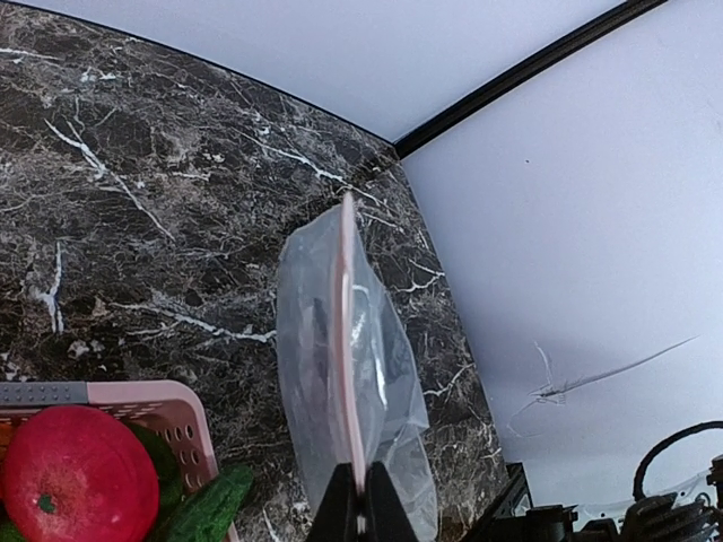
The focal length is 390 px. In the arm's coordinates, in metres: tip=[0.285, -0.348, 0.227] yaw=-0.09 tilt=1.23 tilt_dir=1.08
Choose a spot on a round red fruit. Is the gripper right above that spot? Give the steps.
Round red fruit: pixel (78, 474)
Going straight down, the gripper lands at: (156, 481)
Error right in the picture ≈ -0.055 m
Error up in the picture ≈ -0.009 m
Picture right, in the arm's axes = (cos(yaw), sin(yaw)) = (cos(-0.09), sin(-0.09)) = (0.996, -0.090)
Picture up, in the arm's axes = (-sin(yaw), cos(yaw)) = (0.090, 0.996)
Move = error right * picture right + error up * picture up = -0.055 * (0.996, -0.090) + (-0.009) * (0.090, 0.996) = (-0.056, -0.004) m
Target = tip + move = (0.285, -0.348) + (-0.056, -0.004) = (0.229, -0.352) m
Distance to move = sqrt((-0.056)^2 + (-0.004)^2) = 0.056 m
Lined up (within 0.02 m)? 0.056 >= 0.02, so no
